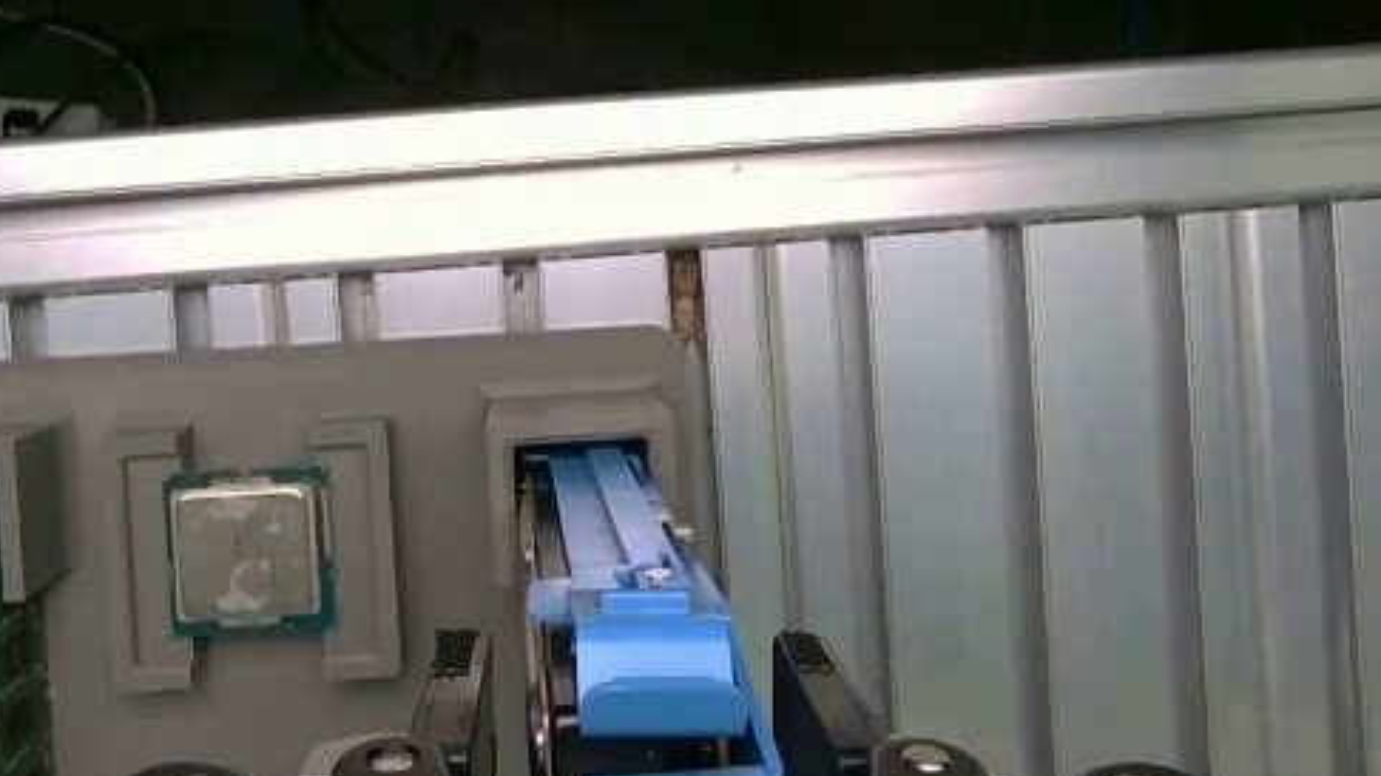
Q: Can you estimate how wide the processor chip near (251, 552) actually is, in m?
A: 0.036
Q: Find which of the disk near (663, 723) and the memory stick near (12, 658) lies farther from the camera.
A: memory stick
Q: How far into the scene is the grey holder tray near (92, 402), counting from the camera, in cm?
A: 26.2
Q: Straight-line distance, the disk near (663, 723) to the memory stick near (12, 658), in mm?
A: 185
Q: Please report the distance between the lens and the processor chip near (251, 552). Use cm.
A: 25.1
